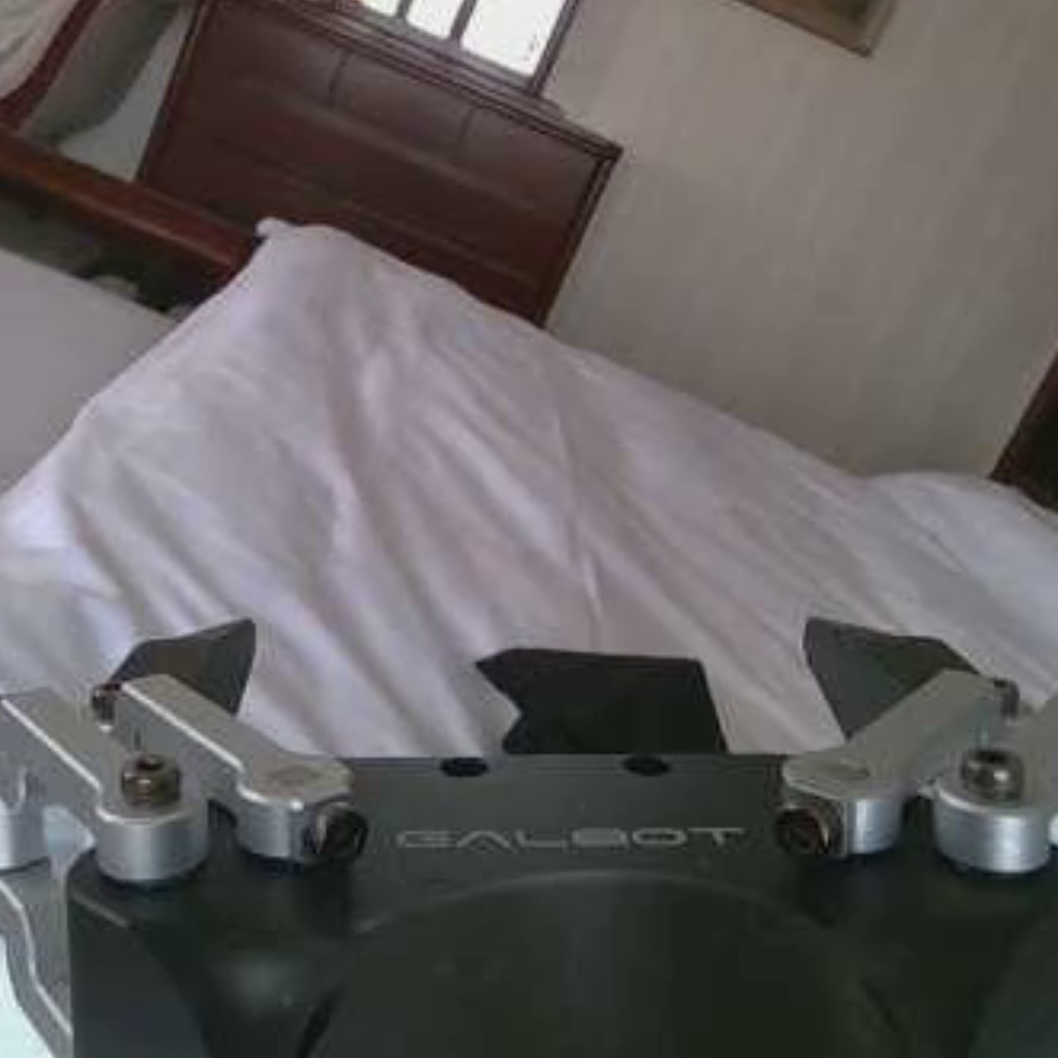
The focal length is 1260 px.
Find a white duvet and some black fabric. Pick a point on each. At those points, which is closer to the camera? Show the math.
White duvet: at (362, 461), depth ≈ 103.2 cm
Black fabric: at (580, 701), depth ≈ 73.1 cm
Compare the depths: 73.1 < 103.2
Closer to the camera: black fabric
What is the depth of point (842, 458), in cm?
393.3
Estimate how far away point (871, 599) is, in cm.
126.8
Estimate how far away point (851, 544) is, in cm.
144.6
